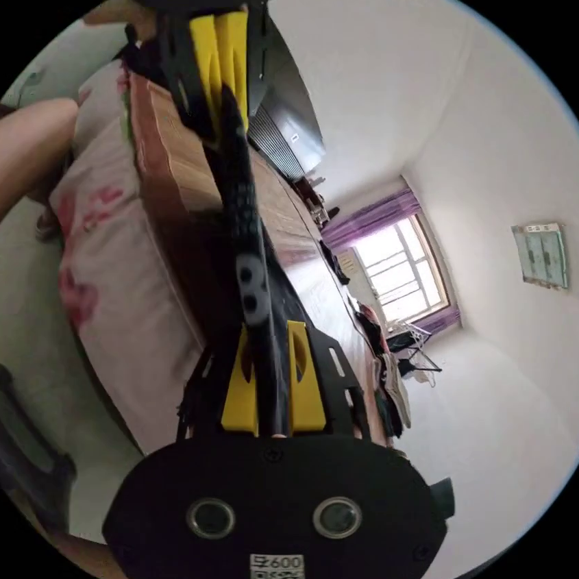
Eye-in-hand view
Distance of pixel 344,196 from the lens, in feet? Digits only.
12
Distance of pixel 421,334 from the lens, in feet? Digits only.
10
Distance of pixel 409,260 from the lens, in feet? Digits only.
14
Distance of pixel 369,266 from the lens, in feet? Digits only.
14
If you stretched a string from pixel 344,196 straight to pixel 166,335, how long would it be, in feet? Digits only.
14
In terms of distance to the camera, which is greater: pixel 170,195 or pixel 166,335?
pixel 170,195
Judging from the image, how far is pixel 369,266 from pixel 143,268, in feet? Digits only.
15
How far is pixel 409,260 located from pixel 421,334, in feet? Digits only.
7
